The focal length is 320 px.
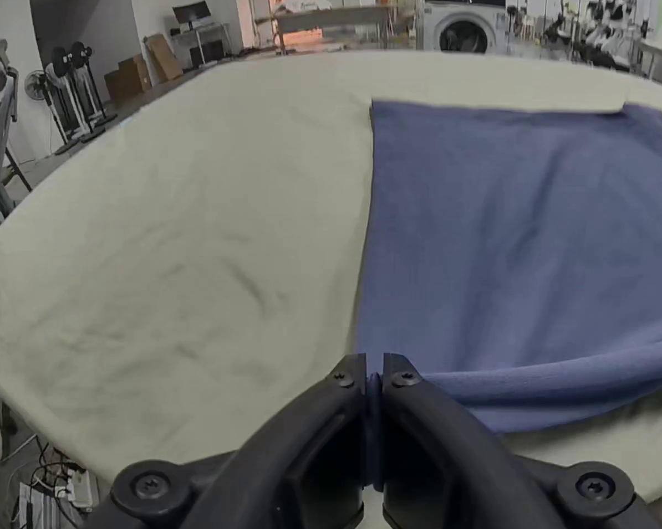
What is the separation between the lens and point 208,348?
17.5cm

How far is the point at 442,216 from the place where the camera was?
236mm

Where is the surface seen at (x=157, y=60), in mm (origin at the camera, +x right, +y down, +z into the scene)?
(-2951, -3116, 3871)

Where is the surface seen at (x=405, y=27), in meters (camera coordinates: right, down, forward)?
(1.388, -4.760, 4.956)

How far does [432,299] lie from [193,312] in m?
0.152

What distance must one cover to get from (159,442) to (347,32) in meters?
7.018

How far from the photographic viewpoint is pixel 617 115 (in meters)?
0.330

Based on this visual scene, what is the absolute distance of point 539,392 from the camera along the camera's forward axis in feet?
0.313

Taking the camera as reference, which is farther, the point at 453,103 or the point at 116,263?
the point at 453,103

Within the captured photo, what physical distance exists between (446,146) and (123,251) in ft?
1.124

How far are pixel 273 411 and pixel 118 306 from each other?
0.142 meters

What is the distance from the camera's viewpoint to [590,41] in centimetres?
299.8

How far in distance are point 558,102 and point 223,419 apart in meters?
0.660

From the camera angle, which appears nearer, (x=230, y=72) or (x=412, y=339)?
(x=412, y=339)

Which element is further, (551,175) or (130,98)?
(130,98)

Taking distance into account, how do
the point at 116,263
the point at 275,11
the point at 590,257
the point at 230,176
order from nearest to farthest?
the point at 590,257
the point at 116,263
the point at 230,176
the point at 275,11

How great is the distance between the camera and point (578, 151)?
291 mm

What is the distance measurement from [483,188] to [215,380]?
0.852 feet

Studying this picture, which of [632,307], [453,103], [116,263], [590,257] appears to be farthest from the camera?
[453,103]

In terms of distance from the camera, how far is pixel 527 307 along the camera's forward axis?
0.169 m

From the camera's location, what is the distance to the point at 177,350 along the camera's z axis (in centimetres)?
17.5

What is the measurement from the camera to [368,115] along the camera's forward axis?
405 mm

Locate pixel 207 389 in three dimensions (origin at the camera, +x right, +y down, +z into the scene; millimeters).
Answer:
(-69, 69, 158)
